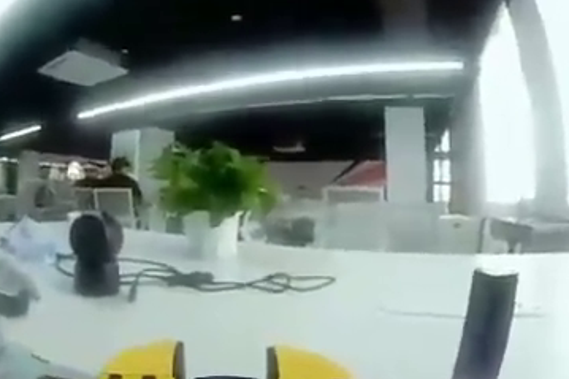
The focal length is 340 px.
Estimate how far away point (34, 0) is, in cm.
250.3
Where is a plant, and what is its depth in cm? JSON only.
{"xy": [225, 183], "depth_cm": 87.4}
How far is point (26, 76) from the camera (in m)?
3.944
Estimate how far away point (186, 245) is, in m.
1.125
